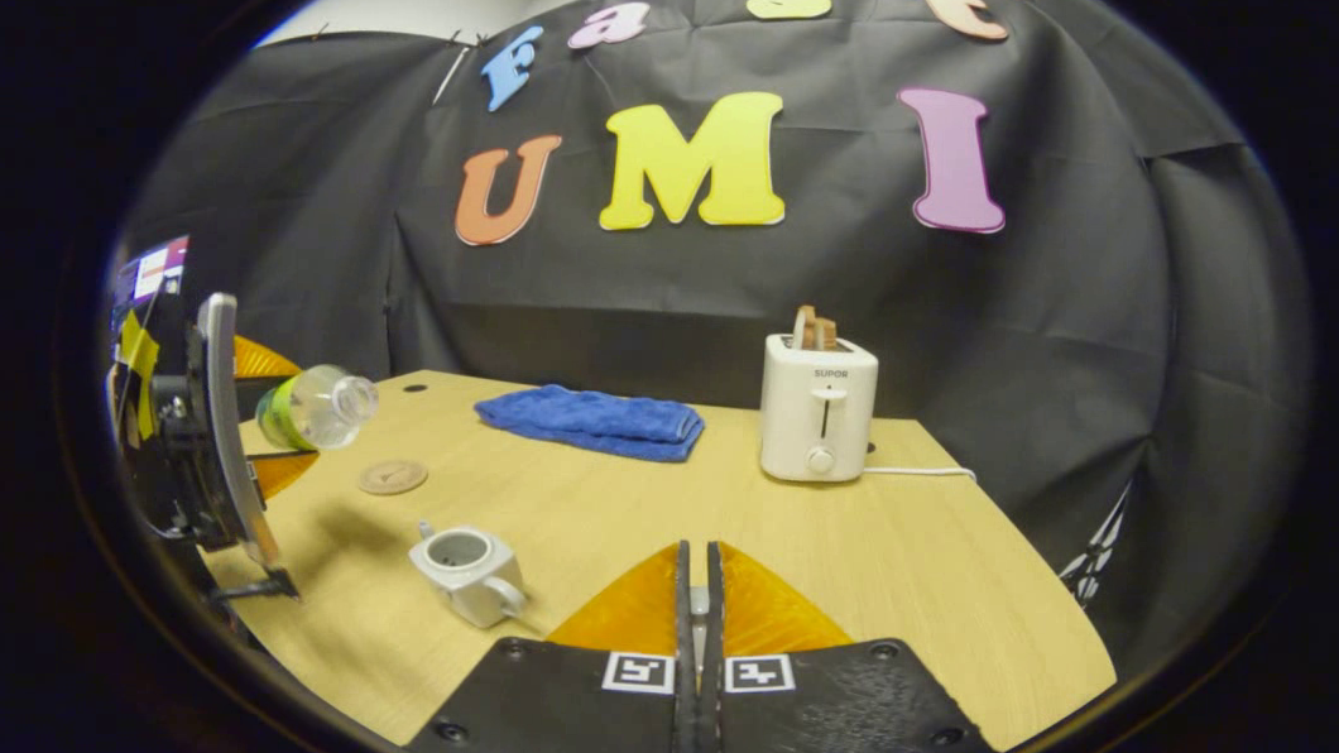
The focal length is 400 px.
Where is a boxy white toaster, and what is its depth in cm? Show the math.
Pixel: (815, 411)
Endpoints: (761, 404), (872, 414)
Apparent size = √((872 - 761)² + (414 - 404)²) = 111 px
True size ≈ 12.3 cm
Depth = focal length × true size / apparent size = 400 × 12.3 / 111 = 44.3 cm
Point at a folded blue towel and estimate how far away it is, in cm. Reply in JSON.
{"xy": [589, 422], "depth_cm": 54.9}
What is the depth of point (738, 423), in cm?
64.3
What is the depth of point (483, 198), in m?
0.772
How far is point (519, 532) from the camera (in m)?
0.304
